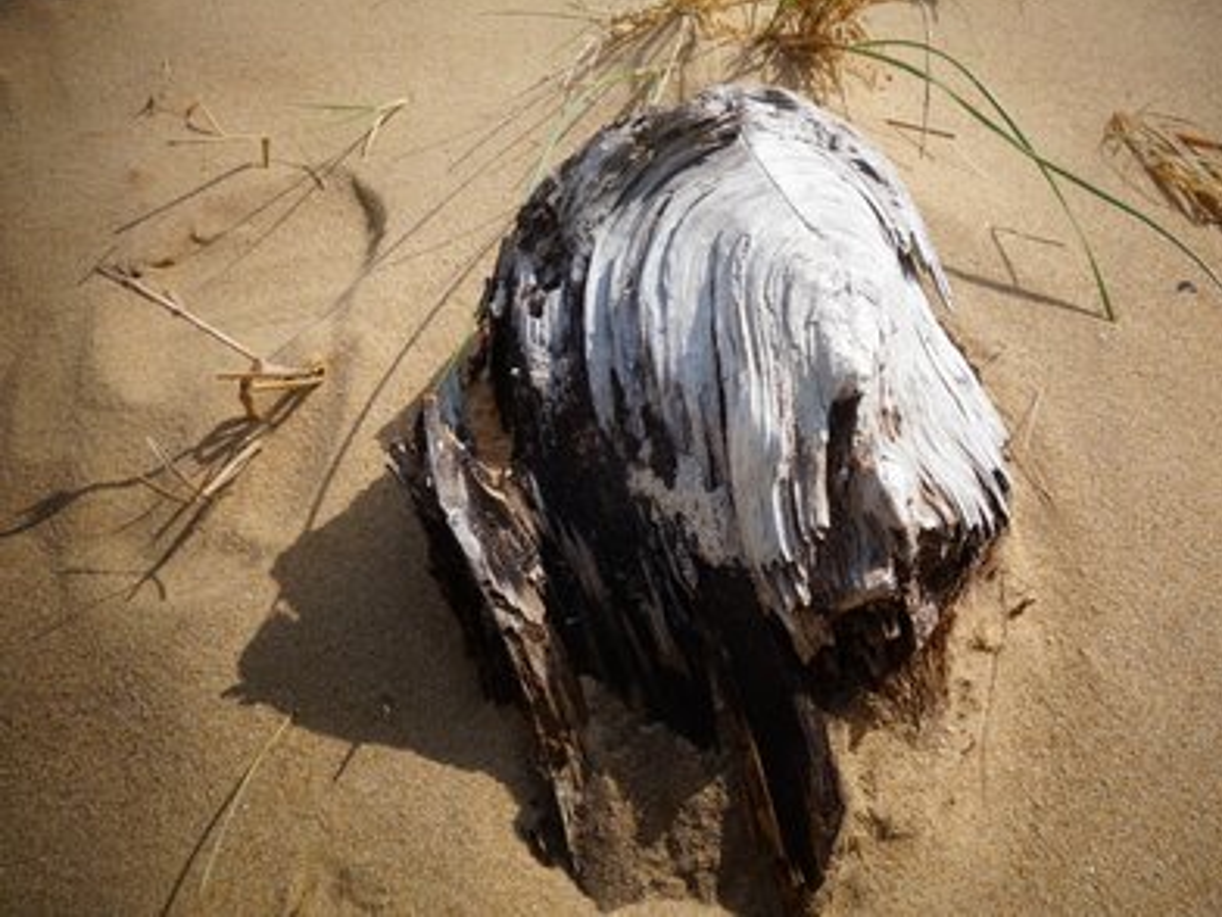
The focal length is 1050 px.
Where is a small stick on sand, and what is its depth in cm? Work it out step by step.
Position in the image: (244, 378)
Edge pixels: (101, 266), (307, 388)
Span in the image = √((307 - 101)² + (388 - 266)²) = 239 px
Actual span ≈ 13.1 cm
Depth = focal length × actual span / span in the image = 1050 × 13.1 / 239 = 57.6 cm
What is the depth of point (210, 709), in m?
0.49
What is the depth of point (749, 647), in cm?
42.1
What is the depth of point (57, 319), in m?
0.62
